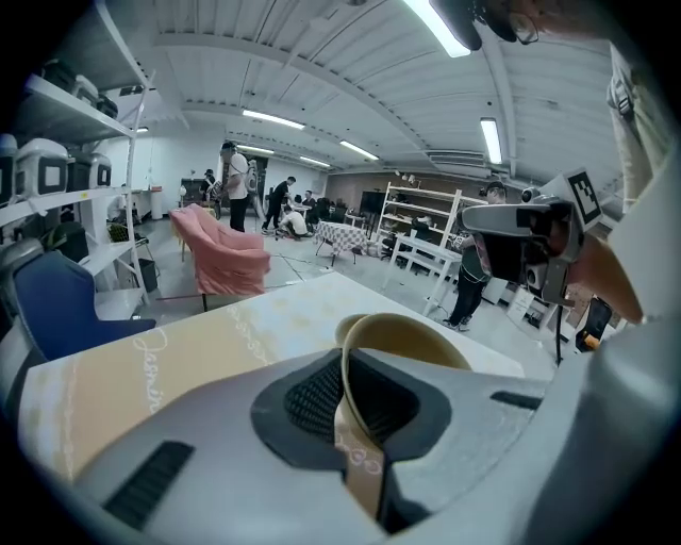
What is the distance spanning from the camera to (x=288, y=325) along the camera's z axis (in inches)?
11.06

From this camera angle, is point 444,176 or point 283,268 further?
point 444,176

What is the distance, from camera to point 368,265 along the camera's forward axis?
3.212m

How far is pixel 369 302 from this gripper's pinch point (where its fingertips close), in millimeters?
307

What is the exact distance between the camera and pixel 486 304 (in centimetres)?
246.5

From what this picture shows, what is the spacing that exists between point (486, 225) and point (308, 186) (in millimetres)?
6222

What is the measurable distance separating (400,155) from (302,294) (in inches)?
199.89

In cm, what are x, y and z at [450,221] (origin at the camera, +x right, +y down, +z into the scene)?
(243.7, -105.6, 309.4)

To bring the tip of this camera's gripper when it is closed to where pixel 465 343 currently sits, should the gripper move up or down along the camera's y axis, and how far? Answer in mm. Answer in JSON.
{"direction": "down", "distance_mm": 124}

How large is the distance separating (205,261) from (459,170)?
4863 millimetres

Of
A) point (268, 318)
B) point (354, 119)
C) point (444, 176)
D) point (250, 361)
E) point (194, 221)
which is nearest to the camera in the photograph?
point (250, 361)

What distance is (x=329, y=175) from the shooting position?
17.963 feet

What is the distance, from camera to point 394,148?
3600mm

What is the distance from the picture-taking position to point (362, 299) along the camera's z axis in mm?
415

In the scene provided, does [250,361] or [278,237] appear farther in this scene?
[278,237]

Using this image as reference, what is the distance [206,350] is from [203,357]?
12 mm

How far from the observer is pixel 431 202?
378.2cm

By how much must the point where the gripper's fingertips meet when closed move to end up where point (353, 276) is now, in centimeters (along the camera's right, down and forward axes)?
(20.0, 5.7, 245.4)

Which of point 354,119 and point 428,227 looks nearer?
point 354,119

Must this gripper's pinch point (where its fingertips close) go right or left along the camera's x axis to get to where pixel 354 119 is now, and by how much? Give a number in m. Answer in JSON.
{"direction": "right", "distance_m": 0.284}

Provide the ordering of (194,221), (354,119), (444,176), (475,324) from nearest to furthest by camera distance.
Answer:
1. (194,221)
2. (475,324)
3. (354,119)
4. (444,176)

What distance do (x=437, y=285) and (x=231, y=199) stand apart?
2.784 metres

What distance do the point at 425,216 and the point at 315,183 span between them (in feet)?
12.903

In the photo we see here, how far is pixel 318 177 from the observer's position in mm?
5371

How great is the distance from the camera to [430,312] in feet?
6.245

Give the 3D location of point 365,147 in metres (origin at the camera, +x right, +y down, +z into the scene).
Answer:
(0.719, -3.564, 4.005)

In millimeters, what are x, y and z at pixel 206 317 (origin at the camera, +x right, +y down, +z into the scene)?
(-246, 89, 239)
